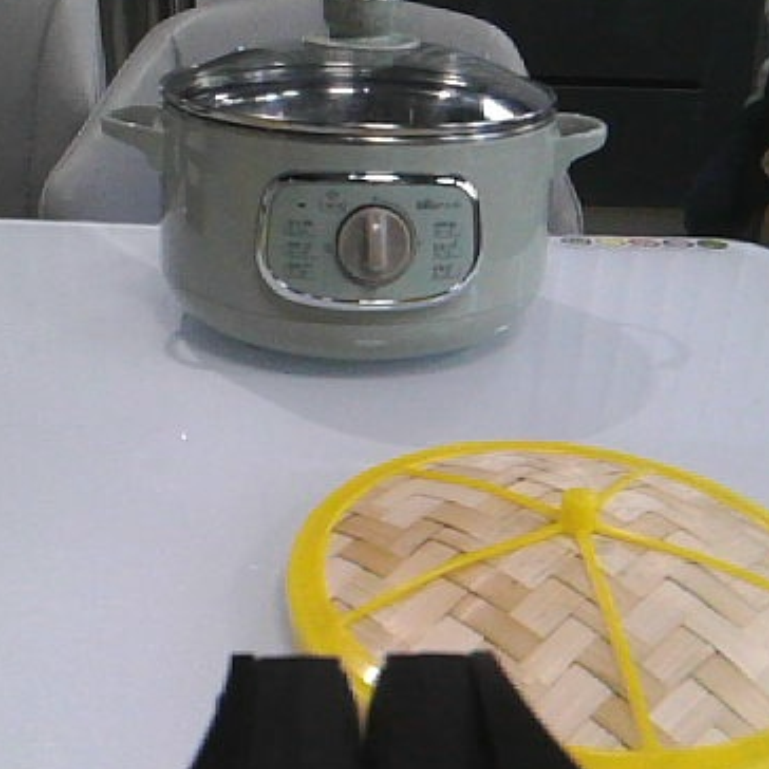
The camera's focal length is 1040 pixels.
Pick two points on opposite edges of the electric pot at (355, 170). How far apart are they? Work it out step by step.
Physical size ≈ 25.9 cm
Edges: (167, 74), (529, 301)
Size in the image = √((529 − 167)² + (301 − 74)²) = 427 px
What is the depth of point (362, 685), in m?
0.341
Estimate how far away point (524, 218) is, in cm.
60.2
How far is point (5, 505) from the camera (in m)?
0.474
